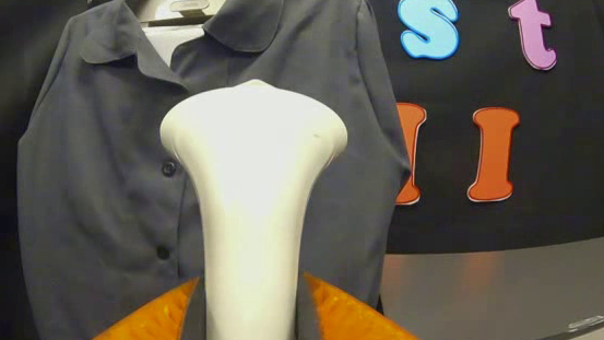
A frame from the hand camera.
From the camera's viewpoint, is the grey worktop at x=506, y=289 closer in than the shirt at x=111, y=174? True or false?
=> False
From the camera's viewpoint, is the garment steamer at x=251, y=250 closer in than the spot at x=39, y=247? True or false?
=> True
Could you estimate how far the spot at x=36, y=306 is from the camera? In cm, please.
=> About 31.2 centimetres from the camera.
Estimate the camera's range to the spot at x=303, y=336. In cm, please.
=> It's about 10.2 centimetres away.
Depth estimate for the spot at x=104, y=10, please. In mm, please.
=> That's 379 millimetres.
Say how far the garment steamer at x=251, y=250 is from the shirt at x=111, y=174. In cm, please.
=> 27.8 centimetres
